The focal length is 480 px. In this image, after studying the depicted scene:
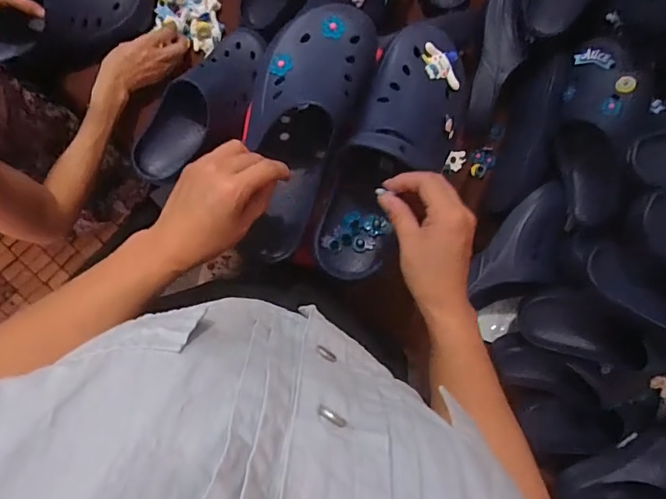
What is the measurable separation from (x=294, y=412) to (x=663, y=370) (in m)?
0.675

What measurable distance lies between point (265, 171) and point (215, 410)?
0.820 feet

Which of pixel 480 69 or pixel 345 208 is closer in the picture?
pixel 345 208

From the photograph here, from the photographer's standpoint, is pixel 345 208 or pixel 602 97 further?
pixel 602 97

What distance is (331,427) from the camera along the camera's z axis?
0.725 feet

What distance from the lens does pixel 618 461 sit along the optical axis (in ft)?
2.604

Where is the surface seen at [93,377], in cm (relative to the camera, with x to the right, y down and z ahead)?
(-10.2, 5.5, 20.3)

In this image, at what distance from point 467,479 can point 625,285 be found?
526 millimetres

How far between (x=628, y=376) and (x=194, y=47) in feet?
2.801

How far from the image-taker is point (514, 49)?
0.752 m

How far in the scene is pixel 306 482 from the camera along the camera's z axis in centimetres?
19.1

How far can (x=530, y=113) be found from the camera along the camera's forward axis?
2.586ft

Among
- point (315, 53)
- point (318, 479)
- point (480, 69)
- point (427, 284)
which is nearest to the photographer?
point (318, 479)

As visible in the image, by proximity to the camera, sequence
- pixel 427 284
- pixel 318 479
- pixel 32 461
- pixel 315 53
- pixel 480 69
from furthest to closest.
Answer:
pixel 480 69, pixel 315 53, pixel 427 284, pixel 318 479, pixel 32 461

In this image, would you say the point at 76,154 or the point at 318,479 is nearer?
the point at 318,479

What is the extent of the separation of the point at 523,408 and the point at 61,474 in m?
0.851

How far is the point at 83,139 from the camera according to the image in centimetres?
68.5

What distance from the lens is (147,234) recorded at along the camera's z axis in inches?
16.15

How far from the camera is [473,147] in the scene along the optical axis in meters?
0.864

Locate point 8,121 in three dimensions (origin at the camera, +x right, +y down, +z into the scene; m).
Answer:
(-0.422, -0.167, 0.621)

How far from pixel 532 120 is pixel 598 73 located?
0.111 m

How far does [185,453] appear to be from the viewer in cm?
18.5

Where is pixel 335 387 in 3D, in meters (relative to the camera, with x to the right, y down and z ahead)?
(0.001, 0.073, 0.252)
